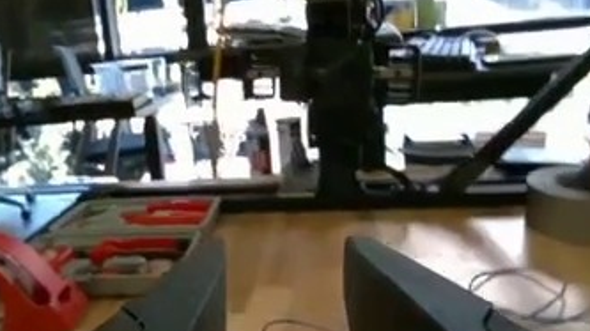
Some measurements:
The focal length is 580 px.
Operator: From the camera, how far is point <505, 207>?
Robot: roughly 78.2 cm
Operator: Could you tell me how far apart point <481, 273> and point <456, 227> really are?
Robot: roughly 12.8 cm
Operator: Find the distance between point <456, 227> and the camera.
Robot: roughly 71.8 cm
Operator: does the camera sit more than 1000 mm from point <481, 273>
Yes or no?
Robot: no
